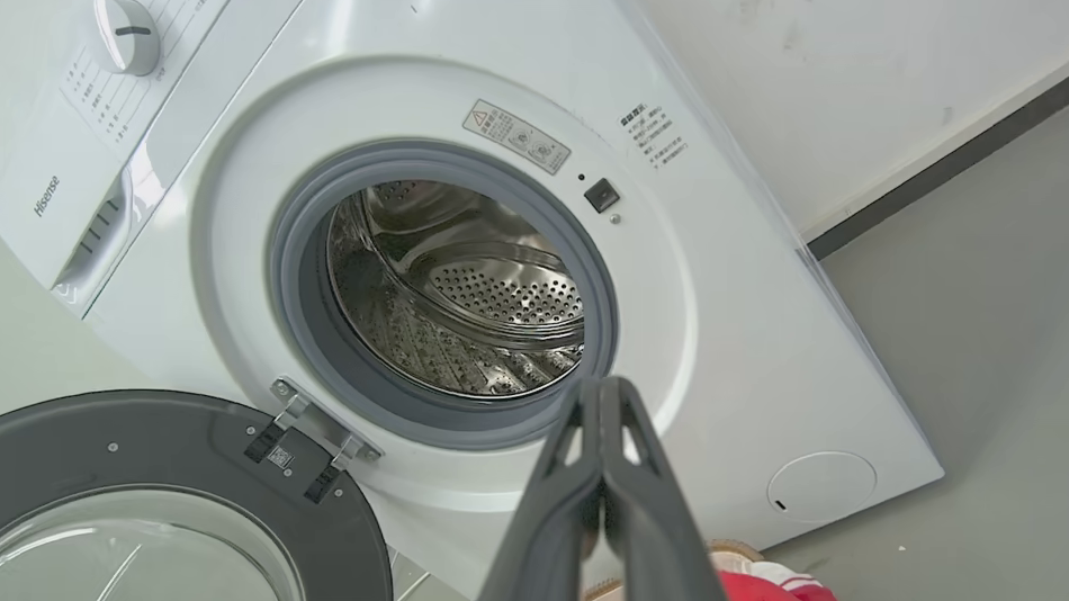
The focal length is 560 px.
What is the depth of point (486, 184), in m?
0.46
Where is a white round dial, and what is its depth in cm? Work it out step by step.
Position in the image: (128, 45)
Edges: (95, 34), (158, 37)
Size in pixels = √((158 - 95)² + (37 - 34)²) = 63 px
Physical size ≈ 4.6 cm
Distance = focal length · physical size / size in pixels = 560 · 4.6 / 63 = 40.9 cm
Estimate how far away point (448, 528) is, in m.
0.70
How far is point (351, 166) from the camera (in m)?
0.46
